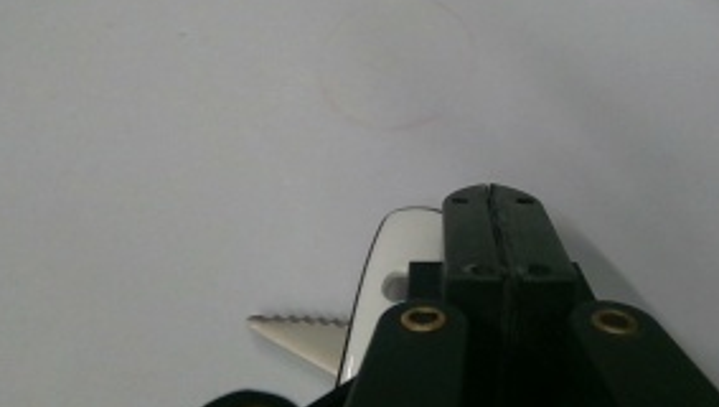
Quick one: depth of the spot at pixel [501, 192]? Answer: Roughly 3.7 inches from the viewpoint.
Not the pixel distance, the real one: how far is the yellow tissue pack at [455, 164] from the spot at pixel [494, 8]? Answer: This image doesn't seem to have a yellow tissue pack in it.
